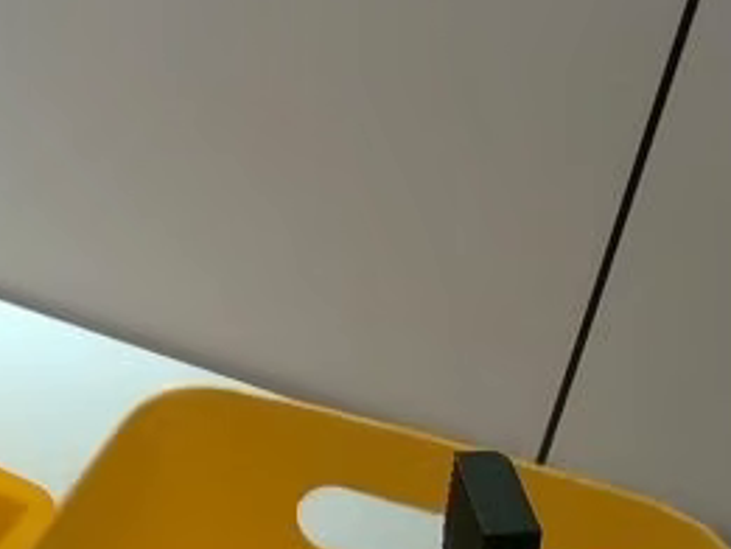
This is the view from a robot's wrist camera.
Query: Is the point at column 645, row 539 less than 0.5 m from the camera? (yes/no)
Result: Yes.
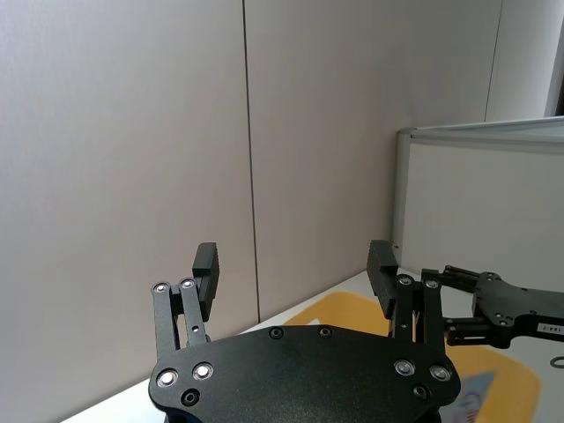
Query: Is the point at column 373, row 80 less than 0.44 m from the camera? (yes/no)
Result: No.
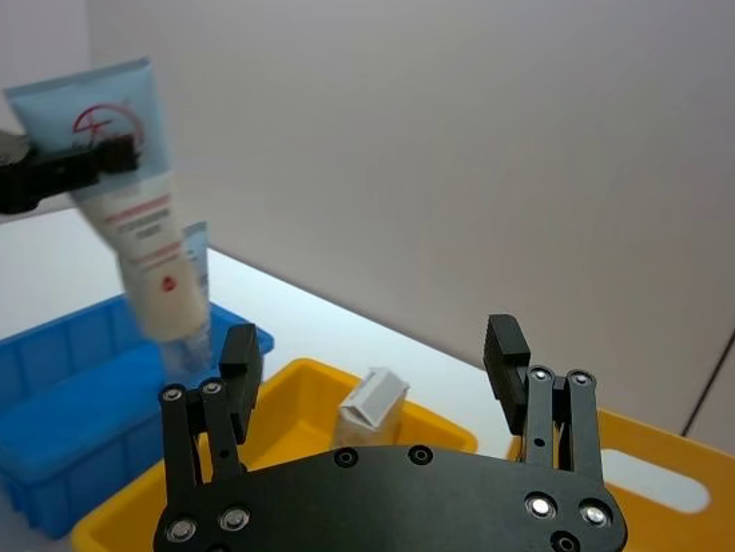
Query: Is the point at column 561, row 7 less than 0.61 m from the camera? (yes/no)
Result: Yes.
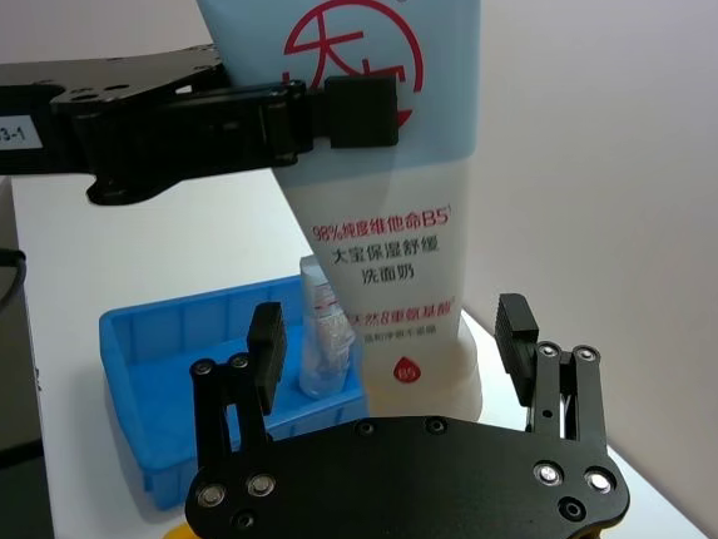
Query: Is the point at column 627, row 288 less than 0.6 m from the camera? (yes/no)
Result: Yes.
